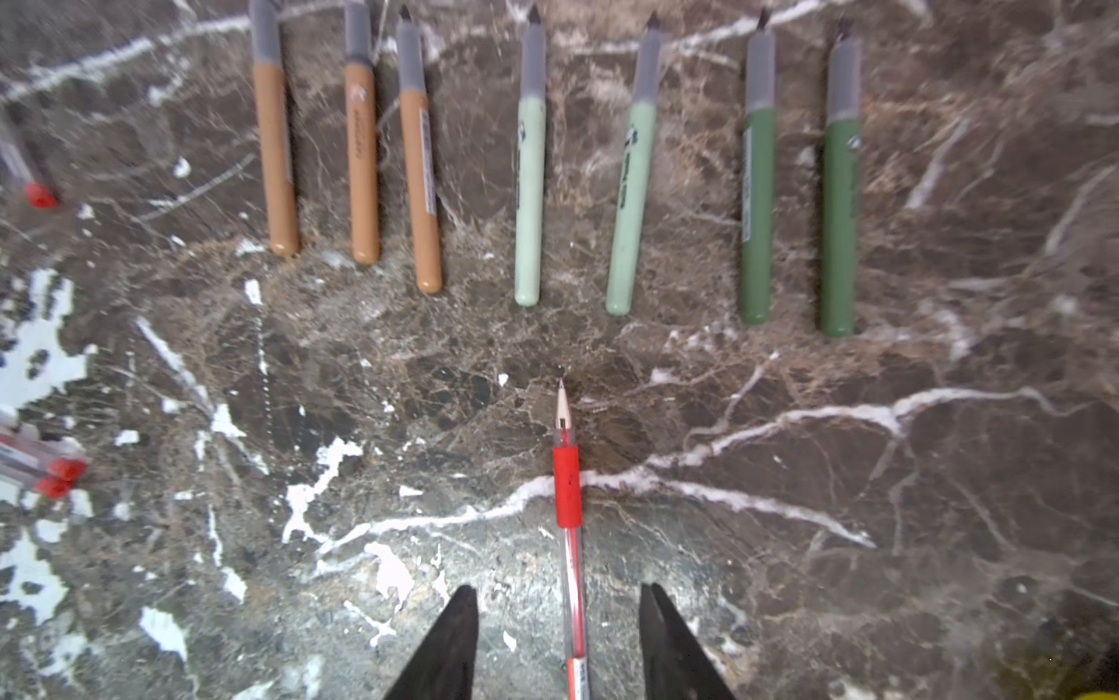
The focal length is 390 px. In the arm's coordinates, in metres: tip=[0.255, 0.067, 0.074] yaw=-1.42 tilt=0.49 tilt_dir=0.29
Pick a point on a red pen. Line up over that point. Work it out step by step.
Red pen: pixel (565, 453)
Where the gripper would land: (579, 491)
Offset right in the image: about -0.005 m
Offset up in the image: about 0.014 m
Image right, in the arm's axes = (cos(yaw), sin(yaw)) = (cos(-1.42), sin(-1.42)) = (0.150, -0.989)
Image up, in the arm's axes = (-sin(yaw), cos(yaw)) = (0.989, 0.150)
Move = offset right * image right + offset up * image up = -0.005 * (0.150, -0.989) + 0.014 * (0.989, 0.150) = (0.013, 0.007) m
Target = tip + move = (0.255, 0.067) + (0.013, 0.007) = (0.268, 0.074) m
Length of the move = sqrt(0.013^2 + 0.007^2) = 0.015 m
Lined up already (within 0.02 m)? 0.015 < 0.02, so yes
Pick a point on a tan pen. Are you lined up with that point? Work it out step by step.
Tan pen: pixel (266, 120)
Where the gripper would land: (579, 491)
Offset right in the image: about -0.140 m
Offset up in the image: about 0.147 m
Image right, in the arm's axes = (cos(yaw), sin(yaw)) = (cos(-1.42), sin(-1.42)) = (0.150, -0.989)
Image up, in the arm's axes = (-sin(yaw), cos(yaw)) = (0.989, 0.150)
Move = offset right * image right + offset up * image up = -0.140 * (0.150, -0.989) + 0.147 * (0.989, 0.150) = (0.124, 0.161) m
Target = tip + move = (0.255, 0.067) + (0.124, 0.161) = (0.379, 0.228) m
Length of the move = sqrt(0.124^2 + 0.161^2) = 0.203 m
Lined up (within 0.02 m)? 0.203 >= 0.02, so no
